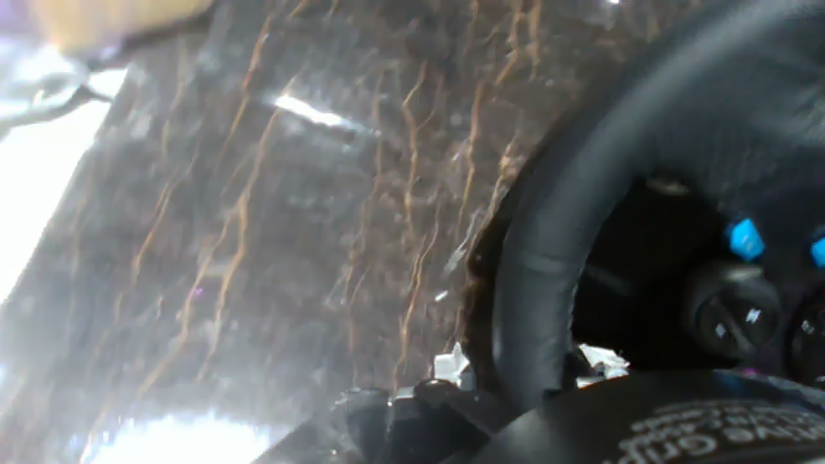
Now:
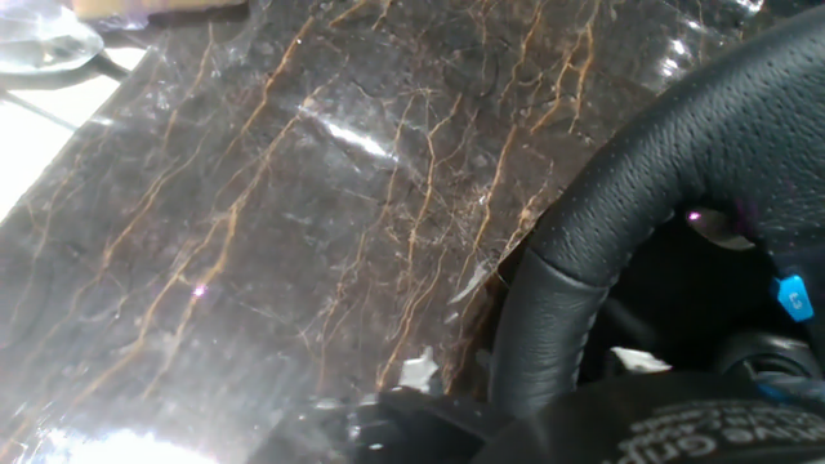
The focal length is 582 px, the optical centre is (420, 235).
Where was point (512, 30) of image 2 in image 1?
out of view
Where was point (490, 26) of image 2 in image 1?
out of view
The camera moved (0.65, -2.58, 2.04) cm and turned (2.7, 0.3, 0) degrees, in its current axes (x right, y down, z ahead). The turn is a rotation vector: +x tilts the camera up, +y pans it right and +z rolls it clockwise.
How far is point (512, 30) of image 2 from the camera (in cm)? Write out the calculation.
In image 1: out of view, so can't triangulate
Estimated depth ~ 41.6 cm
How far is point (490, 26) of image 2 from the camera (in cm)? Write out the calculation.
In image 1: out of view, so can't triangulate
Estimated depth ~ 41.2 cm
